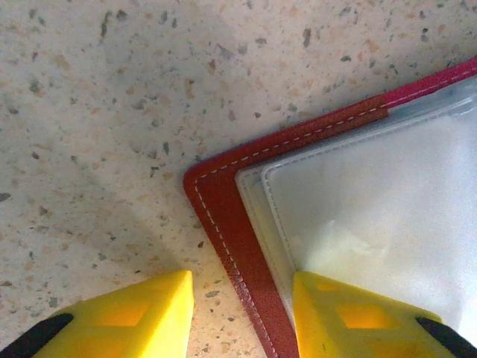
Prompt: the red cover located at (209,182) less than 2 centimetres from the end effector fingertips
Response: No.

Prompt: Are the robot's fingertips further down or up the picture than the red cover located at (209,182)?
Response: Down.

